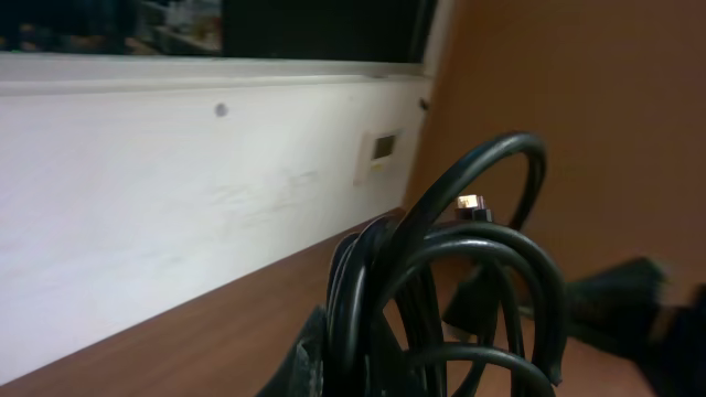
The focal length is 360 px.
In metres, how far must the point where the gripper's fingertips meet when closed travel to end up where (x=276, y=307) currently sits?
0.588

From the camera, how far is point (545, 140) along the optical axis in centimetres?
76.8

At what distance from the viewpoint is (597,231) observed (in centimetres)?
74.1

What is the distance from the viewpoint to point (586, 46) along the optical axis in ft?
2.228

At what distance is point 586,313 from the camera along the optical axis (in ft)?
0.731

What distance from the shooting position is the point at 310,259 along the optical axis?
0.777 metres

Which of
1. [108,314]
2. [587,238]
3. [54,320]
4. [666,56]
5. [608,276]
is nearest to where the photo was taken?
[608,276]

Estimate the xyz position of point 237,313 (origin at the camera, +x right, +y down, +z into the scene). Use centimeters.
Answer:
(-20.0, 19.7, 61.6)

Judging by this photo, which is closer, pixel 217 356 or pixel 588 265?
pixel 217 356

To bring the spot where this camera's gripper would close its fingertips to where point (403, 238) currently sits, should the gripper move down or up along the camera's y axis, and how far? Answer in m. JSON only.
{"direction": "up", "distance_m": 0.023}

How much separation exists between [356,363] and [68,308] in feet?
1.822

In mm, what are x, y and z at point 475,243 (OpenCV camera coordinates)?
(39, 14, 115)

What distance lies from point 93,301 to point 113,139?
9.28 inches

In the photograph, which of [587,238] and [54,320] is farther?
[587,238]

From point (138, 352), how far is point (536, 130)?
2.773ft

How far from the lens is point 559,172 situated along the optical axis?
76.3 cm

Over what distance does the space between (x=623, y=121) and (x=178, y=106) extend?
76.5 centimetres

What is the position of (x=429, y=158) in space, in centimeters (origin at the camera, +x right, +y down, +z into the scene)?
(20.6, -11.1, 97.4)

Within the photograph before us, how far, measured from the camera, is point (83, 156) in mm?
409

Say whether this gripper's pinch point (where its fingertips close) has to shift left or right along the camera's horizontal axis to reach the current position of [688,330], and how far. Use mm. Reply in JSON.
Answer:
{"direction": "right", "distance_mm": 191}

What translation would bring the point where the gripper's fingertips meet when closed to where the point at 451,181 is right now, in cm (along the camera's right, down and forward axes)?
(2.9, -3.9, 0.6)

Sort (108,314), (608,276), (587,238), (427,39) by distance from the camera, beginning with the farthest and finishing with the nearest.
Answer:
(427,39)
(587,238)
(108,314)
(608,276)

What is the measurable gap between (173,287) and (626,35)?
2.946ft

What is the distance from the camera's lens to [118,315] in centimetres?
53.1

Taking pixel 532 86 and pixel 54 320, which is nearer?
pixel 54 320

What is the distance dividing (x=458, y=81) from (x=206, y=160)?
2.060 ft

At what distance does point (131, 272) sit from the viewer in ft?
1.694
